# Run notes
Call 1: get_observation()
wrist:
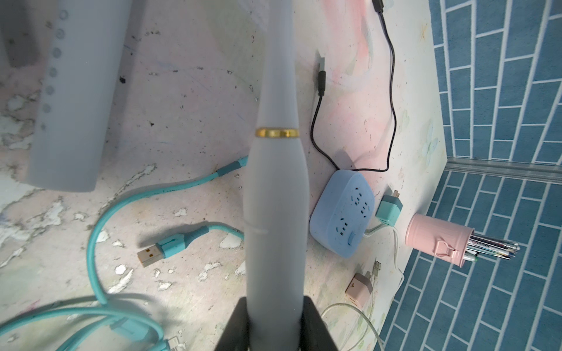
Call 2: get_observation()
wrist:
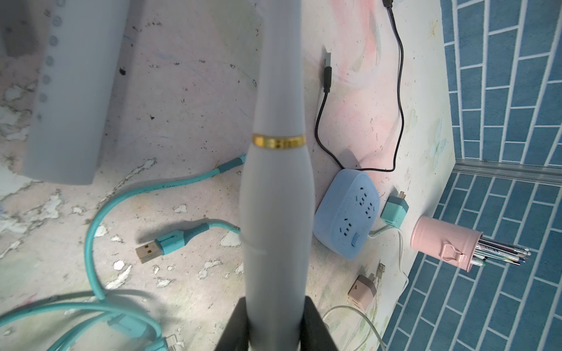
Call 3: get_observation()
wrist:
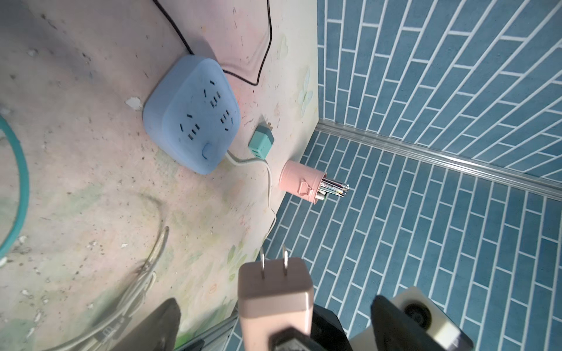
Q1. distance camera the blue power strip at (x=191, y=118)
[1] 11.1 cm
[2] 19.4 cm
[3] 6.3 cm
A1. 2

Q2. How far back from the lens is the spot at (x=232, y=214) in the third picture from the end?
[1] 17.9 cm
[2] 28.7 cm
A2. 1

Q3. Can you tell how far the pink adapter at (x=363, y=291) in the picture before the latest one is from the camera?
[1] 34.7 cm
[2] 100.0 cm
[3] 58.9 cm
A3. 1

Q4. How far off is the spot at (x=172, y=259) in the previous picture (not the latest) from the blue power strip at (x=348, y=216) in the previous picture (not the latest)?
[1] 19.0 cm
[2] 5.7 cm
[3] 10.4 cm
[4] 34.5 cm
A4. 1

